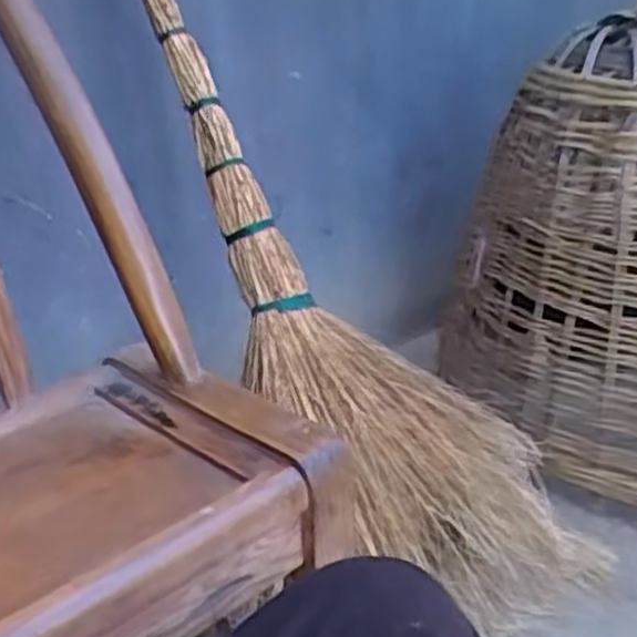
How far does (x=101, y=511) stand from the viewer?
621 mm

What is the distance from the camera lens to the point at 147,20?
0.980m

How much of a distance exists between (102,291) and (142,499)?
50.1 cm

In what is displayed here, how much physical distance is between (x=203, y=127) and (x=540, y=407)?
1.848ft

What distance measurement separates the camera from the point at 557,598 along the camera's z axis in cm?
96.7

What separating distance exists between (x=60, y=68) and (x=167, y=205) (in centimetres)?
43.2

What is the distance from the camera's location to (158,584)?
21.87 inches

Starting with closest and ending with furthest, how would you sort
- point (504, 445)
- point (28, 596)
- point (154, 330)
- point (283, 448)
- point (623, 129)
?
point (28, 596) → point (283, 448) → point (154, 330) → point (504, 445) → point (623, 129)

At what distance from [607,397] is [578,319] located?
104 mm

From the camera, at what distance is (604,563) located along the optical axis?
3.328 ft

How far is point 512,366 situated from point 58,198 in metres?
0.619

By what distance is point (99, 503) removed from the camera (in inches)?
25.04

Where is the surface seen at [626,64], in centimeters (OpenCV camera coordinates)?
(39.7, -32.7, 112.4)

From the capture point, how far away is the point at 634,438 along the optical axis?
1069 mm

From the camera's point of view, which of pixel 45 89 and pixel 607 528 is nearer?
pixel 45 89

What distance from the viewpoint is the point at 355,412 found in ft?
3.072

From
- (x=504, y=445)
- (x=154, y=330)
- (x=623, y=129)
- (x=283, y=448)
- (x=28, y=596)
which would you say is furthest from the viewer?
(x=623, y=129)

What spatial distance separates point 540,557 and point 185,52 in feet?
2.242

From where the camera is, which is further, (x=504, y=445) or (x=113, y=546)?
(x=504, y=445)

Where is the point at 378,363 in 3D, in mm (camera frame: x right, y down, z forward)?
(66, 50, 960)

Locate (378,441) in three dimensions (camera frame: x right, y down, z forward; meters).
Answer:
(0.064, 0.131, 0.930)

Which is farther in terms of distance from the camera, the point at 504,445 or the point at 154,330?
the point at 504,445

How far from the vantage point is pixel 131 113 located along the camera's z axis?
3.548 feet
